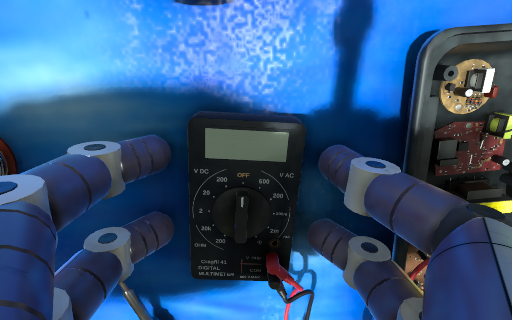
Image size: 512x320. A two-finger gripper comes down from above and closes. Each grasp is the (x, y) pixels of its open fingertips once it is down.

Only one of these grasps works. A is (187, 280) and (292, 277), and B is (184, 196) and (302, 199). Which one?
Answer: B

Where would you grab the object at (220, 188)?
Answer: [[184, 197], [302, 199]]

